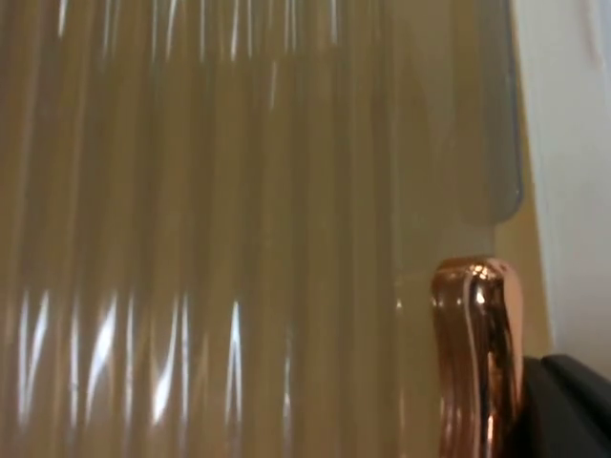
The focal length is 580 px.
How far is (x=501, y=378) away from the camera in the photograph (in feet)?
0.346

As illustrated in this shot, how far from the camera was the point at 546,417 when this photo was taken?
0.092m

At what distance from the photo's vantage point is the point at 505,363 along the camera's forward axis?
4.20 inches

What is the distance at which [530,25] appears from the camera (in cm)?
29.7

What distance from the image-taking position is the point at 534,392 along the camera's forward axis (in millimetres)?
101

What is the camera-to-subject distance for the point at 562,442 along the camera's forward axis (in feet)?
0.278

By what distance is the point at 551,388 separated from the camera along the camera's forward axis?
10.1 cm

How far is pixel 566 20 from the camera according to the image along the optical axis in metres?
0.285
